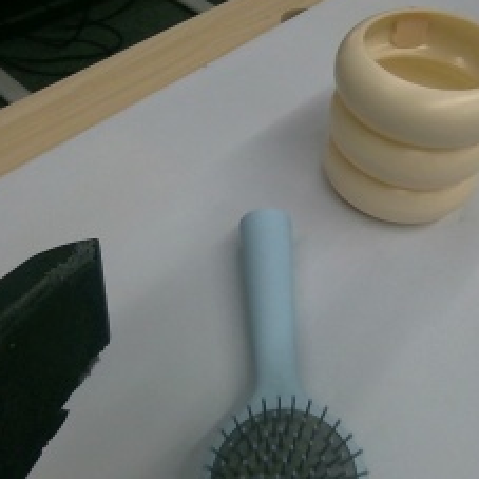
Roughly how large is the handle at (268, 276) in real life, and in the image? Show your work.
Physical size ≈ 10.2 cm
Edges: (264, 209), (276, 395)
Apparent size = √((276 − 264)² + (395 − 209)²) = 186 px
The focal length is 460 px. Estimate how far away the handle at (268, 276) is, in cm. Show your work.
Depth = focal length × physical size / apparent size = 460 × 10.2 / 186 = 25.2 cm
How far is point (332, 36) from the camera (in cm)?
42.7
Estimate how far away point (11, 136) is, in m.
0.363
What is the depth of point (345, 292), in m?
0.267
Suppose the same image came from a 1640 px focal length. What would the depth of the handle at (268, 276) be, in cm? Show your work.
Depth = focal length × physical size / apparent size = 1640 × 10.2 / 186 = 89.9 cm
